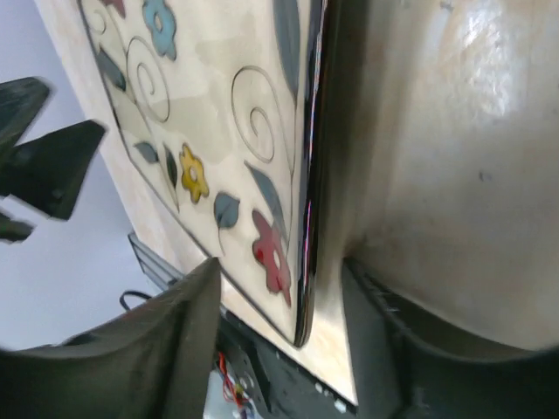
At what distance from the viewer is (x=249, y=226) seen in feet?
0.619

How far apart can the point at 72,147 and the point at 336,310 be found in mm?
228

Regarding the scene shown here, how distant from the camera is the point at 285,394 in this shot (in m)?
0.281

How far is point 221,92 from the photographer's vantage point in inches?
6.45

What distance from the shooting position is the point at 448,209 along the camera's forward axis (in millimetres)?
99

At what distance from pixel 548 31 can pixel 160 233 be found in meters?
0.405

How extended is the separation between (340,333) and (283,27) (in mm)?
132

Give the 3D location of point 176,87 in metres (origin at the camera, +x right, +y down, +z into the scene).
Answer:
(-0.053, -0.063, 0.197)

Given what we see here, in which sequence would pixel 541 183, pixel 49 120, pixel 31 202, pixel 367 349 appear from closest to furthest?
pixel 541 183, pixel 367 349, pixel 31 202, pixel 49 120

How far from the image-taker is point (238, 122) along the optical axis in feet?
0.536

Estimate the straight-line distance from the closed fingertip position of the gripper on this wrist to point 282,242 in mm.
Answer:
18

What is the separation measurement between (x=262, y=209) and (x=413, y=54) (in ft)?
0.326

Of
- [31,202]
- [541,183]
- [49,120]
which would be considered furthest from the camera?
[49,120]

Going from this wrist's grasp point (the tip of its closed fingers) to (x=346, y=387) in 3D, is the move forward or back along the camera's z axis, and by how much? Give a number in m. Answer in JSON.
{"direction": "forward", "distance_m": 0.045}

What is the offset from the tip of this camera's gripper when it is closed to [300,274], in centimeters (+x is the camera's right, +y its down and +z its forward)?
(0.7, 0.5, 0.7)

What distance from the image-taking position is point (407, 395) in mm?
65

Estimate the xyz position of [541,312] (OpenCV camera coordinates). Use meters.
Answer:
(0.063, 0.025, 0.088)

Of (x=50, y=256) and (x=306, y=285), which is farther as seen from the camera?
(x=50, y=256)

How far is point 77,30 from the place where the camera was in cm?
35.6

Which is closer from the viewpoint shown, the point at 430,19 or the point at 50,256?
the point at 430,19

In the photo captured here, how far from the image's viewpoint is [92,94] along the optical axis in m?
0.420

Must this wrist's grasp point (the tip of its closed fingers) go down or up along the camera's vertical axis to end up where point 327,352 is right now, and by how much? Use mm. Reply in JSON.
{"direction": "down", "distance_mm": 52}

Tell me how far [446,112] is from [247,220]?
0.386 ft

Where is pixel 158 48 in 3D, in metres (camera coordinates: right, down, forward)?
(-0.062, -0.083, 0.196)

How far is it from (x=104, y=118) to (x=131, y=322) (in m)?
0.386

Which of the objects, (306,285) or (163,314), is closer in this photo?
(163,314)

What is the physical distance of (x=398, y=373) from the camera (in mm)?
70
